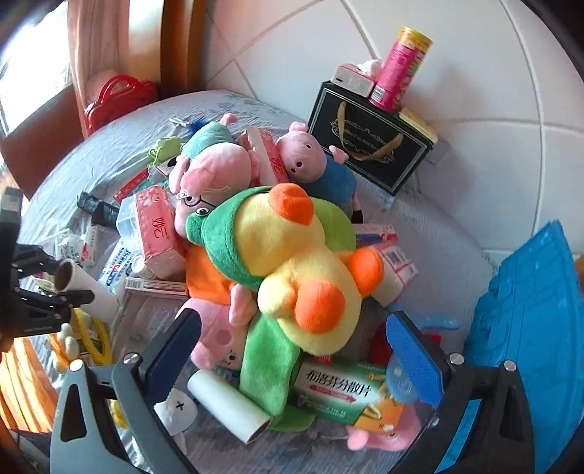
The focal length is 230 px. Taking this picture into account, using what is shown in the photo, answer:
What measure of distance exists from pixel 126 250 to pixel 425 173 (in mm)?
726

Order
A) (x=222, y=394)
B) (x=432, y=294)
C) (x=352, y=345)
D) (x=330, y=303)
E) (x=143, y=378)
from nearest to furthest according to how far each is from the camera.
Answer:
1. (x=143, y=378)
2. (x=330, y=303)
3. (x=222, y=394)
4. (x=352, y=345)
5. (x=432, y=294)

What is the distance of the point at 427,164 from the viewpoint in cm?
51.4

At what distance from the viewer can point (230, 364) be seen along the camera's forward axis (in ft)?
0.777

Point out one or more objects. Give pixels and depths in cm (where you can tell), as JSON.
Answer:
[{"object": "green medicine box", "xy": [343, 392], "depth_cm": 22.7}, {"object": "yellow clip", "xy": [93, 337]}]

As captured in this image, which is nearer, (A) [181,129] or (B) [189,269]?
(B) [189,269]

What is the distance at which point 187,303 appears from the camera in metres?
0.246

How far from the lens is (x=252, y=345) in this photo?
0.746 feet

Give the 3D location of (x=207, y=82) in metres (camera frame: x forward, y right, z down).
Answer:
(0.680, -0.342, -0.666)

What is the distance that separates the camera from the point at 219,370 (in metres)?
0.246

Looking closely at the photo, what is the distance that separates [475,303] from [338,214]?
0.467m

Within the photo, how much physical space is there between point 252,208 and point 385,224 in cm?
33.4

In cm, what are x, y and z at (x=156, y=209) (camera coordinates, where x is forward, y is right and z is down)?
(25.7, -18.0, -5.0)

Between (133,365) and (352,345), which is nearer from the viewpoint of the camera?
(133,365)

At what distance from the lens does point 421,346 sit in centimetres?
7.7

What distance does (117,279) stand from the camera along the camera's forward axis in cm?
25.9

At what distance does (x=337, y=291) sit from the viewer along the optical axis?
144mm

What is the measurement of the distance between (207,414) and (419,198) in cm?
69.9
